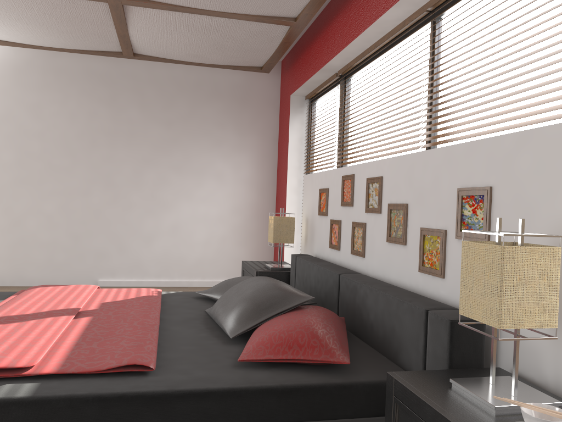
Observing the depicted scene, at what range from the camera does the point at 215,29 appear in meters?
3.97

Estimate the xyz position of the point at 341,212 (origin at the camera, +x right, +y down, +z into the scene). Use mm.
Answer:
(400, 9, 3211)

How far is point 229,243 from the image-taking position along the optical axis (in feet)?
18.0

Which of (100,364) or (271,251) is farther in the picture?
(271,251)

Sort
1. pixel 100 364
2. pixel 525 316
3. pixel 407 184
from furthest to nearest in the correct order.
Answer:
1. pixel 407 184
2. pixel 100 364
3. pixel 525 316

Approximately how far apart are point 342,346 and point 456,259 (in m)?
0.57

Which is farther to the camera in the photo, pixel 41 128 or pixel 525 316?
pixel 41 128

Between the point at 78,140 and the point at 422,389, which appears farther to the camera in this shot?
the point at 78,140

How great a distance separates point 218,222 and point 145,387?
12.8ft

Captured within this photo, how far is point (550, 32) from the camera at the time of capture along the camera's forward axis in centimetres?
194

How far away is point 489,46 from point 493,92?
0.29m

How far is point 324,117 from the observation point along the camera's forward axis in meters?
4.74

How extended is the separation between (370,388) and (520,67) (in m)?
1.42

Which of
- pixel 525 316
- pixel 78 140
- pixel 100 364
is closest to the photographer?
pixel 525 316

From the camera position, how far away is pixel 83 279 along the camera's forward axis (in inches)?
203

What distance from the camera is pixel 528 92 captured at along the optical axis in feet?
6.72

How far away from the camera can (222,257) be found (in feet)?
18.0

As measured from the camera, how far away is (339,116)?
4.09 meters

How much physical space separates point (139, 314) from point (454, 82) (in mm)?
2032

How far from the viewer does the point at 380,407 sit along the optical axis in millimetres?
1739

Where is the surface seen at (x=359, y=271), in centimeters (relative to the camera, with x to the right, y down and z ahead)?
(47, 36, 288)

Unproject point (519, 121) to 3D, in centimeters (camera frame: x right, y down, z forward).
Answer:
(103, -39, 210)

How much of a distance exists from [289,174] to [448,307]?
135 inches
